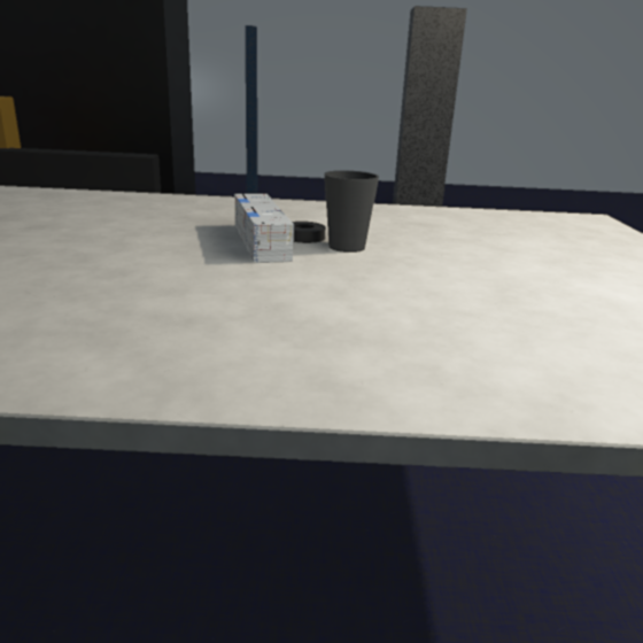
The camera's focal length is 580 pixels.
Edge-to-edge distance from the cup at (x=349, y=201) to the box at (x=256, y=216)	6.6cm
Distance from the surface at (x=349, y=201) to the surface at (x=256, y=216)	13.8cm
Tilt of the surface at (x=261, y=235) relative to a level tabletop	90°
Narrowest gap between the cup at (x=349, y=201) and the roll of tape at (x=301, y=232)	1.8cm
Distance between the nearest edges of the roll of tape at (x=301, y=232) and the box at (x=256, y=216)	1.3cm
